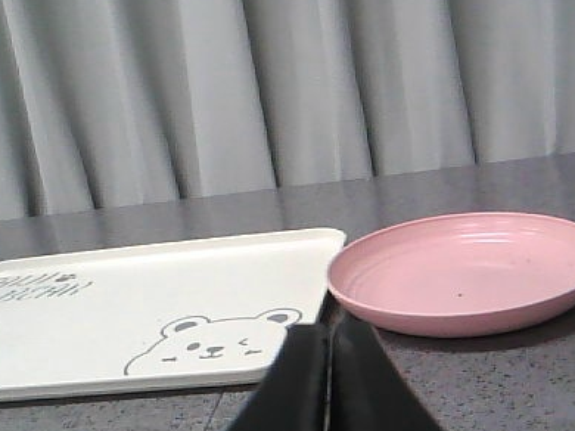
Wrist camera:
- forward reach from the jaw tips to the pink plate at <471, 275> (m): 0.375
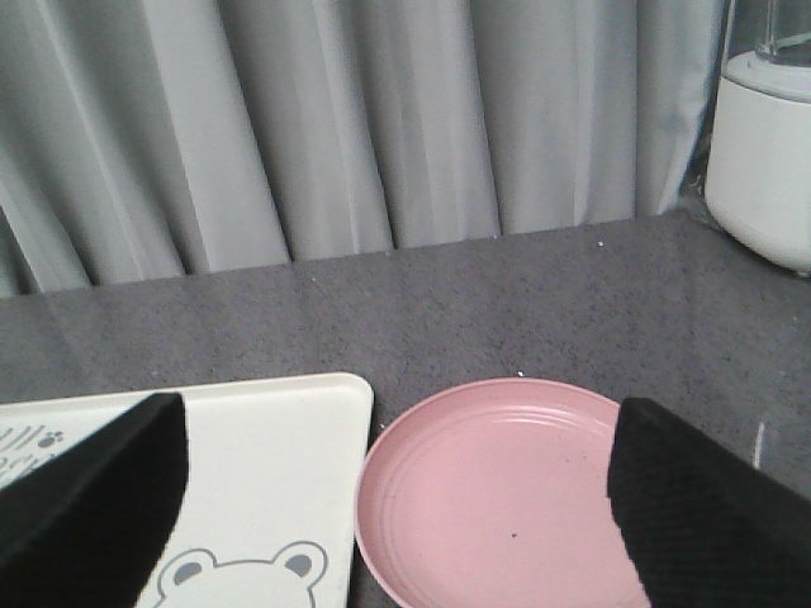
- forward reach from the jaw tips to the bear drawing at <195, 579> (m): 0.192
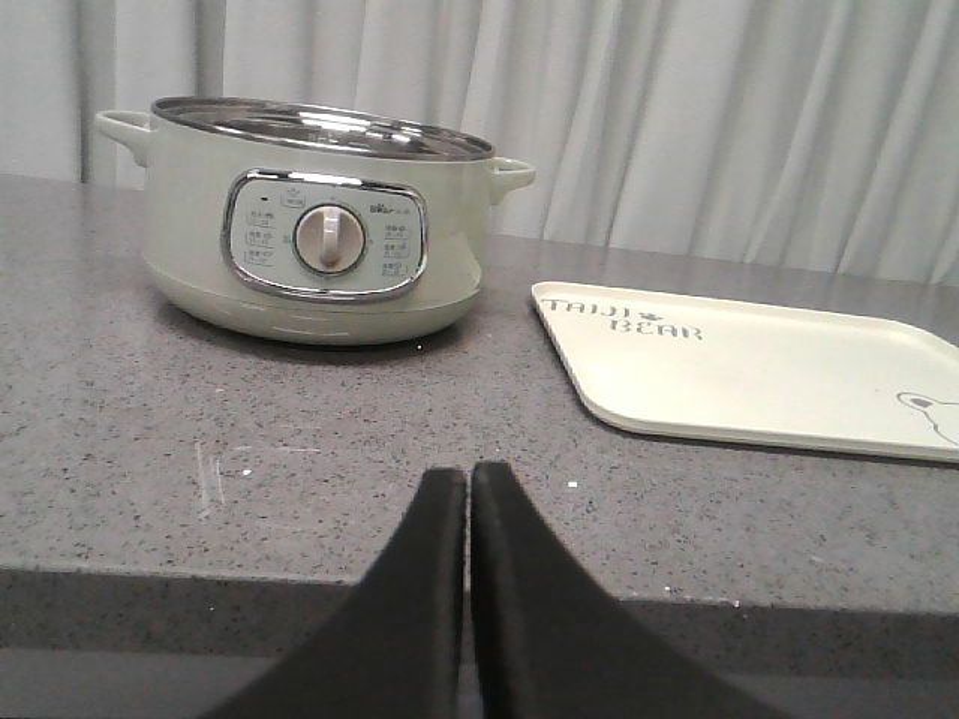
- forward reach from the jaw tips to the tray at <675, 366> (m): 0.384
